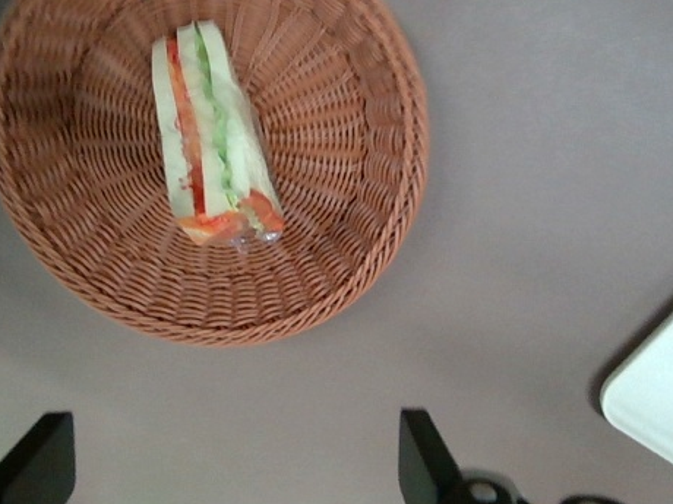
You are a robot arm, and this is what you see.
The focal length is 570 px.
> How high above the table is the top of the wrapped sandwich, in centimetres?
13.0 centimeters
